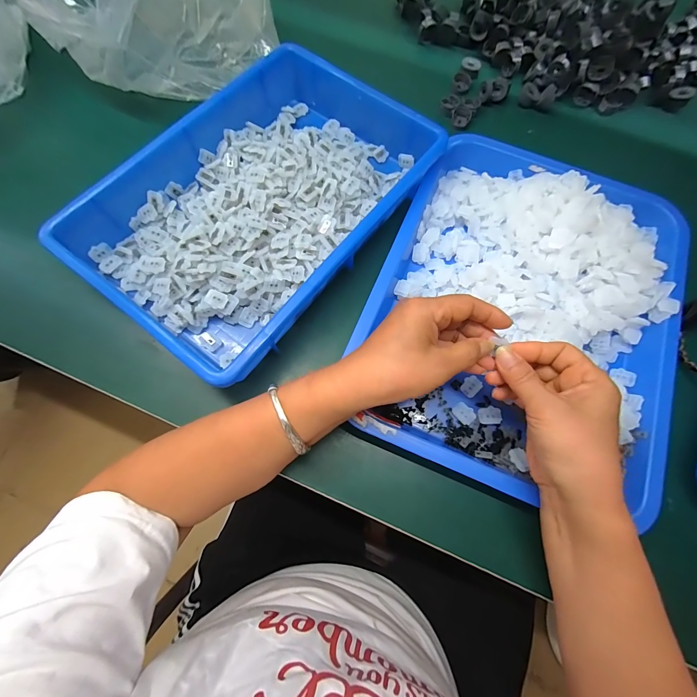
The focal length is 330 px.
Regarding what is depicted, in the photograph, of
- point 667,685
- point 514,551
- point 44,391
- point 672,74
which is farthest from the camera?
point 44,391

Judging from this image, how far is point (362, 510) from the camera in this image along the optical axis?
314mm

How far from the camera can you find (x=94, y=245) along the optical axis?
359 millimetres

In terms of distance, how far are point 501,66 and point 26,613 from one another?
0.770 metres

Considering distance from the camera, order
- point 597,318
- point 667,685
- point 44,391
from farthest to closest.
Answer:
point 44,391, point 597,318, point 667,685

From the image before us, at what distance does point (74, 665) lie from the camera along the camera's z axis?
0.175 m

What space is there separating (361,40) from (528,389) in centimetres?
64.1

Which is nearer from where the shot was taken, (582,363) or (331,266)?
(582,363)

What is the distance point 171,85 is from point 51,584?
0.577 meters

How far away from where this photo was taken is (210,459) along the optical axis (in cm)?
25.5

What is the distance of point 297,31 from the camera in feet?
1.810

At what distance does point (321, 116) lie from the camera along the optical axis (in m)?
0.458

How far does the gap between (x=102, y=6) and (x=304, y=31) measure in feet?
1.067

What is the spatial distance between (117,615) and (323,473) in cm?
17.0

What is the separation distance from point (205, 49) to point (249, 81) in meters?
0.151

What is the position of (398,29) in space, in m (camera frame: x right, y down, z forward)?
(0.084, -0.532, 0.551)

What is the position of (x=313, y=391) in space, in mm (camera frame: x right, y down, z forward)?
(-26, 32, 246)

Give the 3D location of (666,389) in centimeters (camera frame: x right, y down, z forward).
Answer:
(30.5, 4.0, 31.7)

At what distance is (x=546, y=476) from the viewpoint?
0.240 m

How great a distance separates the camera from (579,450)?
0.222m

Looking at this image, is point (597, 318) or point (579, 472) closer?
point (579, 472)

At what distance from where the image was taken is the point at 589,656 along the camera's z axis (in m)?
0.237

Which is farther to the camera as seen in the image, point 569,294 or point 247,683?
point 569,294
